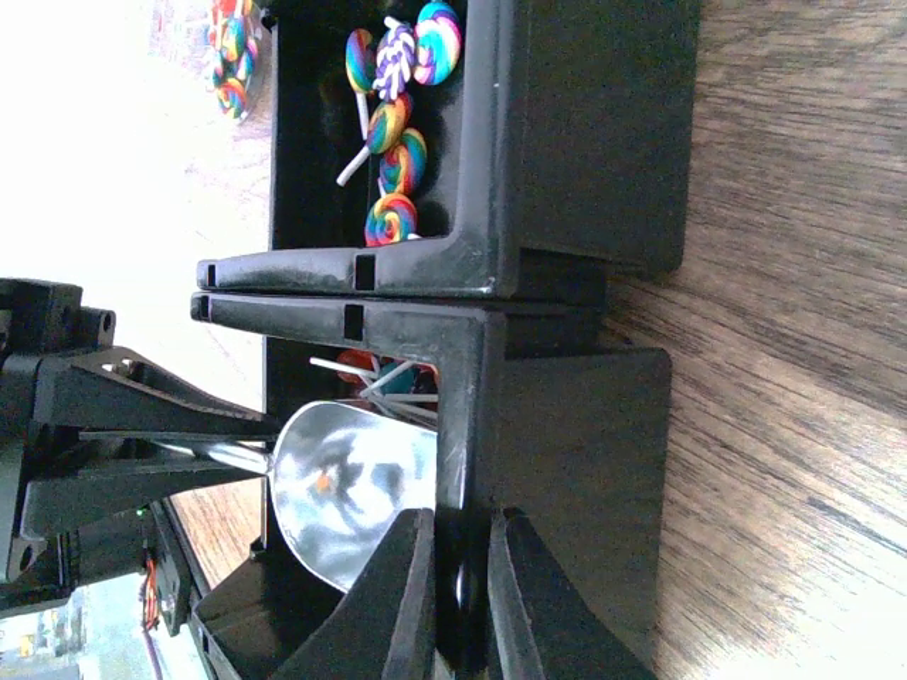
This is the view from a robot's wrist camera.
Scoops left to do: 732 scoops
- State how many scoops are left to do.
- There are 732 scoops left to do.
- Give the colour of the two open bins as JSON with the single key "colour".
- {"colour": "black"}
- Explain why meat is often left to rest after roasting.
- Resting lets the juices settle back through the meat, so fewer run out when it is carved.
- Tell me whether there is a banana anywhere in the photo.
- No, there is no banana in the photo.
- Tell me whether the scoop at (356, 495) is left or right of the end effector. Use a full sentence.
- In the photo, the scoop at (356, 495) is found to the left of the gripper.
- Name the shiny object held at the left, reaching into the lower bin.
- It is a metal scoop.
